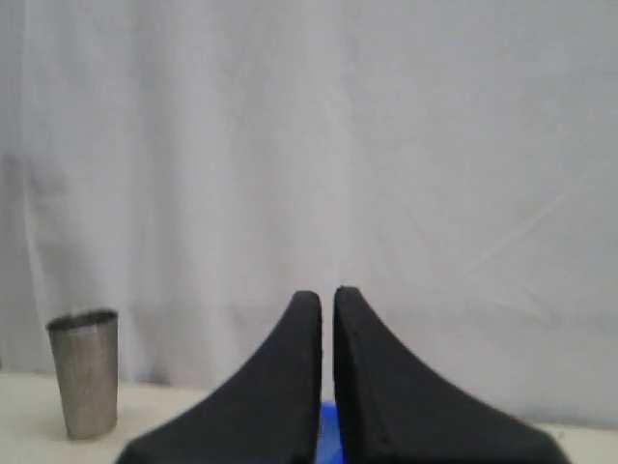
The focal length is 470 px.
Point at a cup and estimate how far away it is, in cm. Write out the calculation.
Location: (87, 386)
Edges: (80, 313), (103, 435)
Apparent span = sqrt((103 - 80)^2 + (435 - 313)^2) = 124 px
Actual span ≈ 17.4 cm
Distance from the camera = focal length * actual span / apparent span = 470 * 17.4 / 124 = 66.0 cm
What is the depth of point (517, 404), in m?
0.660
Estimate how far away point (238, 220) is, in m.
0.744
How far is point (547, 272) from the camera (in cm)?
62.7
